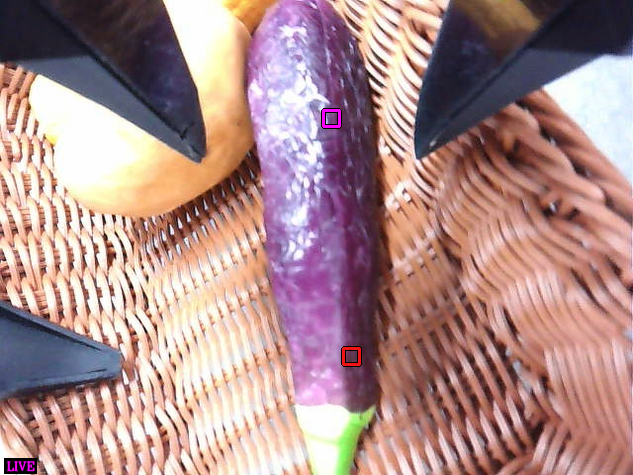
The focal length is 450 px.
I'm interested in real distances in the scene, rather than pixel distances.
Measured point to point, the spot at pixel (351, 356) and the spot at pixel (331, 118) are 9 centimeters apart.
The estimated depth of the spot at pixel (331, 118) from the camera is 17 centimeters.
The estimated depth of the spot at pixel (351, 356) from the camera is 17 centimeters.
